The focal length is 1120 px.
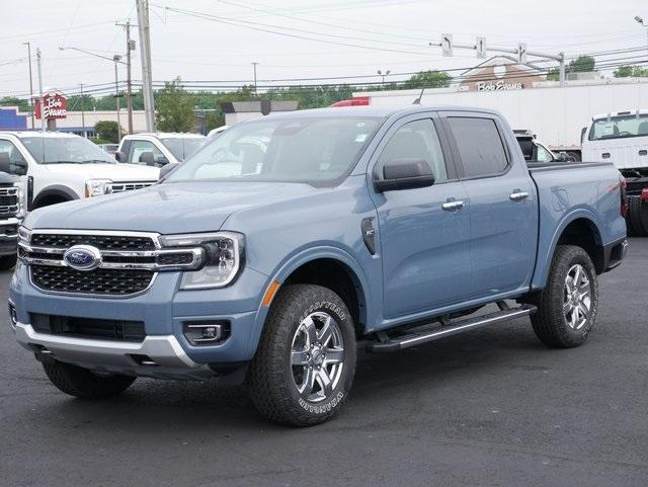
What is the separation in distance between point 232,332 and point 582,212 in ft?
13.0

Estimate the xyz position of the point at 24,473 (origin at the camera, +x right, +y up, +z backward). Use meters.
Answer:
(-1.49, -1.14, -5.59)

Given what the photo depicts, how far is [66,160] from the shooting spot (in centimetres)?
1772

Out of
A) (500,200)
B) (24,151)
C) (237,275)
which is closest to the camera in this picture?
(237,275)

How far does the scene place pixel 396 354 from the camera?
8.61m

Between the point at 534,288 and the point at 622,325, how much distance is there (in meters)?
1.80

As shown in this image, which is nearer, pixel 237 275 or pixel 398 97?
pixel 237 275

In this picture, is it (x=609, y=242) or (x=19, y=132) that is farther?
(x=19, y=132)

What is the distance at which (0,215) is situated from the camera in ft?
48.9

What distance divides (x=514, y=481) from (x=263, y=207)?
2.01 meters

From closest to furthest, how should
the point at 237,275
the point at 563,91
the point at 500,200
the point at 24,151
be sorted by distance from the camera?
the point at 237,275 → the point at 500,200 → the point at 24,151 → the point at 563,91

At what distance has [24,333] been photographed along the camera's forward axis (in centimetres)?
635

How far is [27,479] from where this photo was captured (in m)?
5.48

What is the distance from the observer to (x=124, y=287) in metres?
5.97

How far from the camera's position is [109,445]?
6.07 metres

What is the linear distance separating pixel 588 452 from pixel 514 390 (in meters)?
1.50

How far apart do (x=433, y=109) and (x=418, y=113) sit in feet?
0.74

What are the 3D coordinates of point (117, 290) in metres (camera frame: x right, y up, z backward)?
(-1.10, -0.25, -5.99)

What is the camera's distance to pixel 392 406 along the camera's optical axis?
22.4ft

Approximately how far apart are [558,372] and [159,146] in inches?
563

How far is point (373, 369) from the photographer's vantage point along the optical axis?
8.07 metres

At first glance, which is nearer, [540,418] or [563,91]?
[540,418]

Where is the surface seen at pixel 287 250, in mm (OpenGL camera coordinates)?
(-202, -39, -6125)
